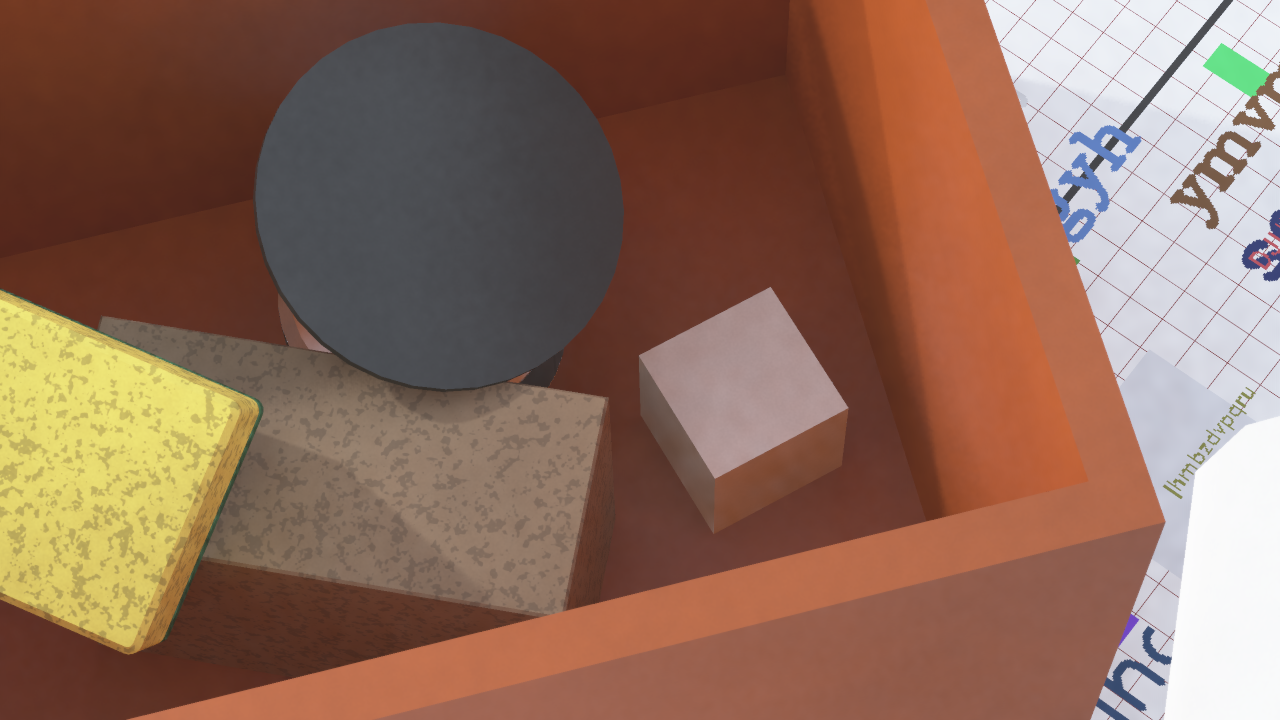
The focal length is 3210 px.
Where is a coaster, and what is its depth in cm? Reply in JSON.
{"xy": [438, 207], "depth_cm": 87.2}
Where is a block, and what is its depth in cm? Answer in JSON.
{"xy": [742, 409], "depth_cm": 92.1}
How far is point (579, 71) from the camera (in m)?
0.980
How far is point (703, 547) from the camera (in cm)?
95.1
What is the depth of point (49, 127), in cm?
93.0
